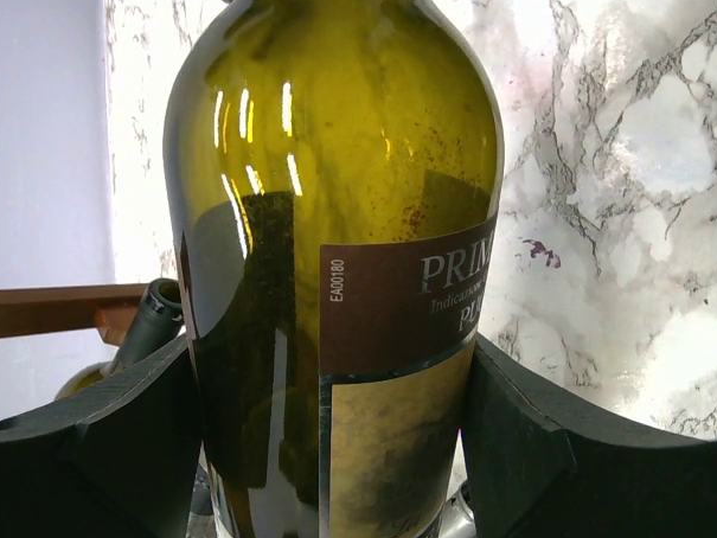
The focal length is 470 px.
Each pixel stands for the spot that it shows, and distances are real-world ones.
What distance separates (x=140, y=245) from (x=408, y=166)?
2.037ft

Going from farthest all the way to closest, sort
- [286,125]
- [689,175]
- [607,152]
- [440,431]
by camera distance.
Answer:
[607,152] > [689,175] > [440,431] > [286,125]

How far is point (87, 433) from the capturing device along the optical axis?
72mm

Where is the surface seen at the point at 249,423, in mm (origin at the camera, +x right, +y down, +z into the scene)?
(-23, 33, 97)

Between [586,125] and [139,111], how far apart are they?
560mm

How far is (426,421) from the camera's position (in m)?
0.10

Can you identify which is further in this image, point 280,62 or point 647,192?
point 647,192

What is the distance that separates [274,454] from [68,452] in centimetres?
4.1

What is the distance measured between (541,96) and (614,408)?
6.99 inches

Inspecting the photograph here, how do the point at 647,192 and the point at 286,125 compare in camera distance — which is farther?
the point at 647,192

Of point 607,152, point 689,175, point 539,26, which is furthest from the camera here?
point 539,26

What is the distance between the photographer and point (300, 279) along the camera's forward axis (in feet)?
0.26

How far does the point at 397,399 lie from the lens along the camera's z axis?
3.58 inches

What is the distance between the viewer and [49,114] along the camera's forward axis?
63.8 cm

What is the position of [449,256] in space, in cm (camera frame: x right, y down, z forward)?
(1.6, -0.2, 8.4)

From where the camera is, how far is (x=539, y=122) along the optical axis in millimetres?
268

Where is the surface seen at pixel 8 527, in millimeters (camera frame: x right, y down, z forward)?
(-46, 34, 59)

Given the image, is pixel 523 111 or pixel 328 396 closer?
pixel 328 396

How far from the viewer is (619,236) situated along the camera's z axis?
0.24 meters

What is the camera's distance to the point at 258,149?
0.07 meters

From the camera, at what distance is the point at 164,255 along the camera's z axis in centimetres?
57.6

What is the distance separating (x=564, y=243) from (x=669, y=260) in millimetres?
51

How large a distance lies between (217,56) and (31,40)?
74.2 cm
